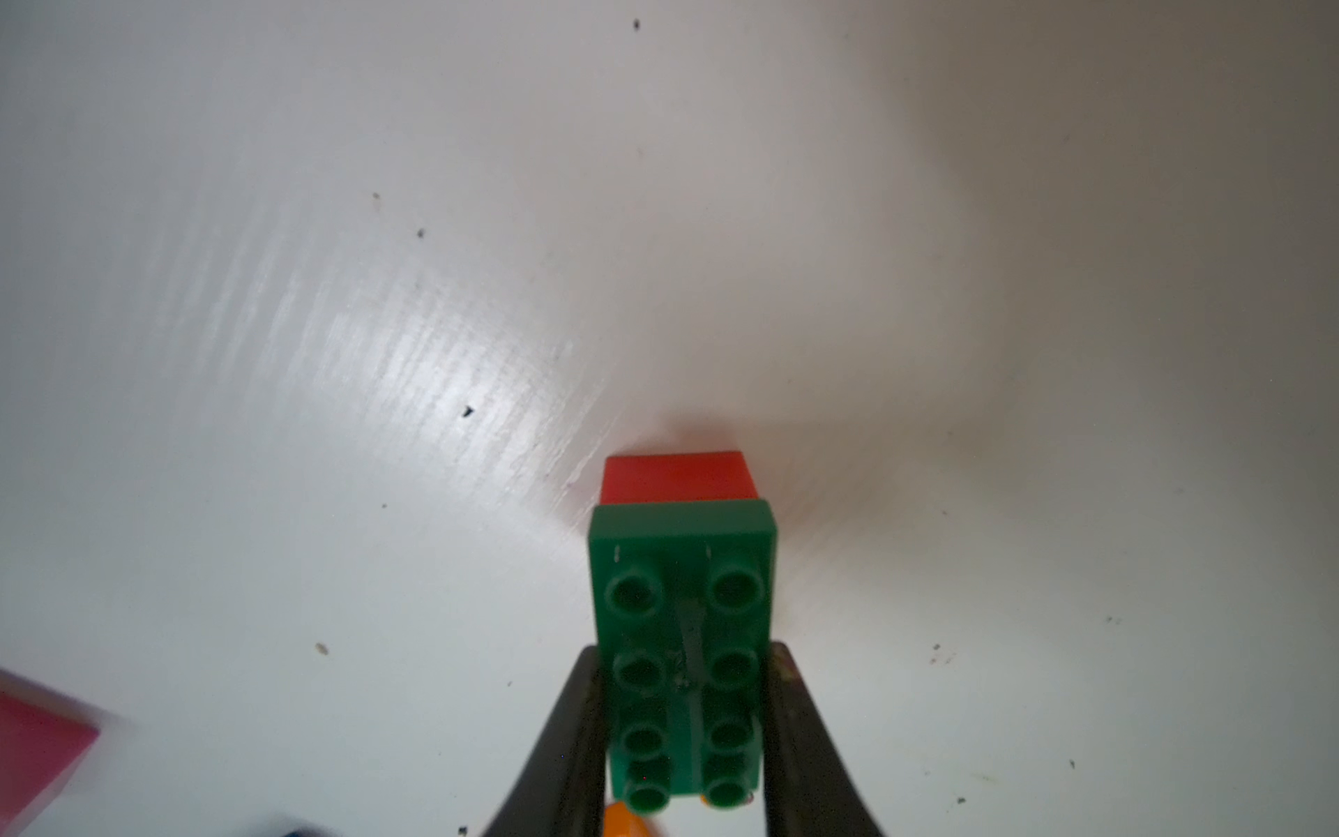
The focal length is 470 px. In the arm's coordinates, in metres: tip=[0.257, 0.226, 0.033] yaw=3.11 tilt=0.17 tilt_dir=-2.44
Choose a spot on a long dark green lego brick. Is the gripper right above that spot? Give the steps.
Long dark green lego brick: at (681, 559)
Spot straight below the gripper: (679, 680)
Gap right in the picture ≈ 0.000 m
Gap up in the picture ≈ 0.029 m
Picture right, in the arm's axes = (cos(yaw), sin(yaw)) = (cos(3.11), sin(3.11)) = (-1.000, 0.032)
Picture up, in the arm's axes = (-sin(yaw), cos(yaw)) = (-0.032, -1.000)
Move = gap right × picture right + gap up × picture up = 0.000 × (-1.000, 0.032) + 0.029 × (-0.032, -1.000) = (-0.001, -0.029) m
New position = tip + move = (0.257, 0.226) + (-0.001, -0.029) = (0.256, 0.197) m
Distance to move = √((-0.001)² + (-0.029)²) = 0.029 m
Lined up (within 0.02 m)? 0.029 ≥ 0.02, so no
